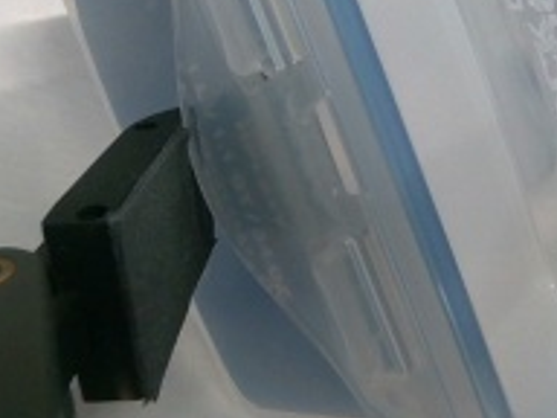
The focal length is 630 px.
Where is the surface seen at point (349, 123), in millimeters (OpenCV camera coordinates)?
(9, -11, 78)

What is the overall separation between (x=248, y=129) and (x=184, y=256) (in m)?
0.021

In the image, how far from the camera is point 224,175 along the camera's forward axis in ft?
0.317

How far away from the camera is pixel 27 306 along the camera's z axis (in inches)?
2.70

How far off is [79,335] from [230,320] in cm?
4.8

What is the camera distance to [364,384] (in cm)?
9.2

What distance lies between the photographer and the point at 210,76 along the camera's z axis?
9.0cm

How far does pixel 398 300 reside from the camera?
83 mm

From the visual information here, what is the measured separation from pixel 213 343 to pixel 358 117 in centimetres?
7.3

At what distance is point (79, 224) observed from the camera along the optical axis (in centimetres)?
7.4

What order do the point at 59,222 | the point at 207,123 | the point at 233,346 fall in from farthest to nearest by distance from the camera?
the point at 233,346
the point at 207,123
the point at 59,222

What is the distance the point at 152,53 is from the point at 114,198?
0.118 ft

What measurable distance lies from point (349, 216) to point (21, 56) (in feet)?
0.298

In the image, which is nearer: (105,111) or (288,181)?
(288,181)

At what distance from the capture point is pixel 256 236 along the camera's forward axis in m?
0.097

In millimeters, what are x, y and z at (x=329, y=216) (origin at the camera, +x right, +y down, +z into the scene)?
(7, 1, 84)

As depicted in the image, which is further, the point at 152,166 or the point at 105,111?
the point at 105,111

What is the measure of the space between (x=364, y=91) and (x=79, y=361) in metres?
0.047

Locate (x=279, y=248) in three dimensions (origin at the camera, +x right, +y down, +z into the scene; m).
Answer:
(0.000, 0.006, 0.093)

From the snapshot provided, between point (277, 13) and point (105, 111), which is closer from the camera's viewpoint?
point (277, 13)

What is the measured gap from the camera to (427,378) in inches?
3.37

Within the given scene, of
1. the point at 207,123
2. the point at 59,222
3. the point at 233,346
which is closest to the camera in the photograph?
the point at 59,222

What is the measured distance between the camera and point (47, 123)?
5.36 inches
